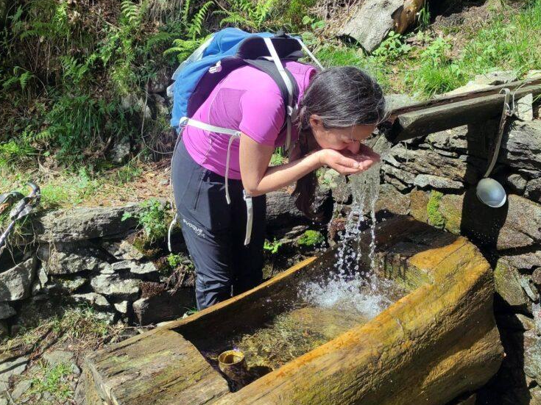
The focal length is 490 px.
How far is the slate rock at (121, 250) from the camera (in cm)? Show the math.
Endpoints: (103, 244), (144, 255)
Actual size ≈ 32.0 cm
Size in pixels = √((144 - 103)² + (255 - 244)²) = 42 px
Depth = focal length · actual size / size in pixels = 490 · 32.0 / 42 = 373.3 cm
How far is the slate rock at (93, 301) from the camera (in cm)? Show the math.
Endpoints: (71, 295), (111, 307)
Actual size ≈ 31.2 cm
Size in pixels = √((111 - 71)² + (307 - 295)²) = 42 px
Depth = focal length · actual size / size in pixels = 490 · 31.2 / 42 = 364.0 cm
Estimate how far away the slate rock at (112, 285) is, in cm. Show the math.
Endpoints: (90, 283), (140, 287)
Actual size ≈ 37.5 cm
Size in pixels = √((140 - 90)² + (287 - 283)²) = 50 px
Depth = focal length · actual size / size in pixels = 490 · 37.5 / 50 = 367.5 cm
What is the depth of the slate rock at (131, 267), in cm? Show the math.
Endpoints: (110, 266), (158, 268)
Actual size ≈ 35.7 cm
Size in pixels = √((158 - 110)² + (268 - 266)²) = 48 px
Depth = focal length · actual size / size in pixels = 490 · 35.7 / 48 = 364.4 cm
